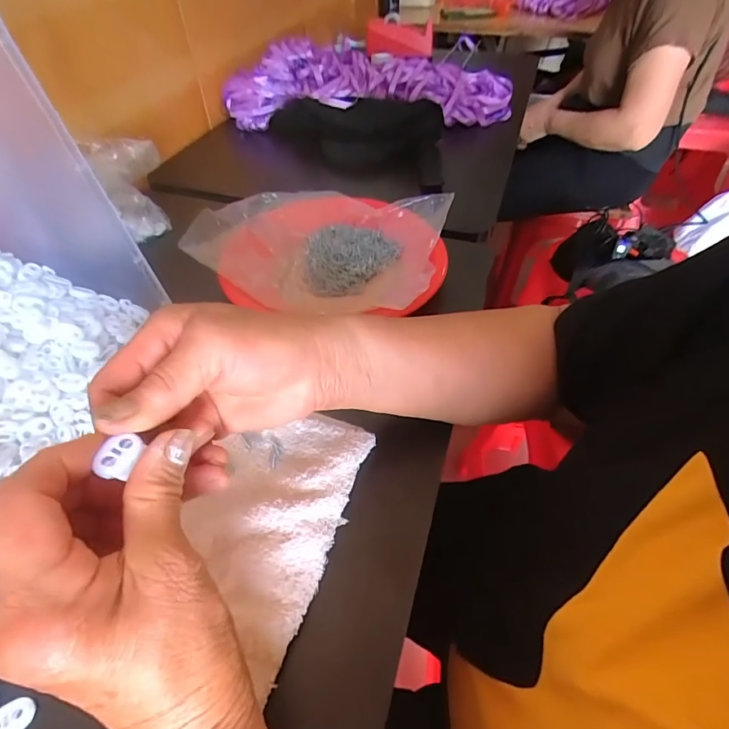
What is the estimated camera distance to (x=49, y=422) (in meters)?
0.327

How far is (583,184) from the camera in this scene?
1.144 metres

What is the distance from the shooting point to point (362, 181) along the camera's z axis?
2.343 feet

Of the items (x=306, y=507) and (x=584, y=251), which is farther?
(x=584, y=251)

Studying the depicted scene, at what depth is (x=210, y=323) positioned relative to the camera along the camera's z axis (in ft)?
0.711

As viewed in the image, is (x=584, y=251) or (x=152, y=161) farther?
(x=584, y=251)

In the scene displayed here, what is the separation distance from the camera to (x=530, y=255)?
4.363 ft

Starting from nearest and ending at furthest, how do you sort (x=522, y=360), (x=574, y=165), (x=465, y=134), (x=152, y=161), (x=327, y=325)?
(x=327, y=325) < (x=522, y=360) < (x=152, y=161) < (x=465, y=134) < (x=574, y=165)

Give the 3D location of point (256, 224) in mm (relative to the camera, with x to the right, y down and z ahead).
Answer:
(-117, -151, 487)

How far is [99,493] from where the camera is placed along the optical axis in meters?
0.197

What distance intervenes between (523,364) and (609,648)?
17.4cm

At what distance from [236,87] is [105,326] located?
53.3 cm

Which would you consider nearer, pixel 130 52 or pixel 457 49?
pixel 130 52

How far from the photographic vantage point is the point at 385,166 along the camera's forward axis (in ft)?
2.296

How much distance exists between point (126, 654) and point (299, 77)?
79.2 centimetres

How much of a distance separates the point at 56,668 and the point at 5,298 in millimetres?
334

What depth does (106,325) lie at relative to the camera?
15.39 inches

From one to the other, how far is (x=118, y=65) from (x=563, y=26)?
141.3cm

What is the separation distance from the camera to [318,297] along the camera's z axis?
459 millimetres

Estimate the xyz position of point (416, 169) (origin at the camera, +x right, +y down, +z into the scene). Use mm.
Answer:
(82, -310, 714)

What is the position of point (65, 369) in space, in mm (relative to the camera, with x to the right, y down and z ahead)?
(-236, 4, 354)

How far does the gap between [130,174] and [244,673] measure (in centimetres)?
54.3

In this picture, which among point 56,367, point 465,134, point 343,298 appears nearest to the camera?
point 56,367
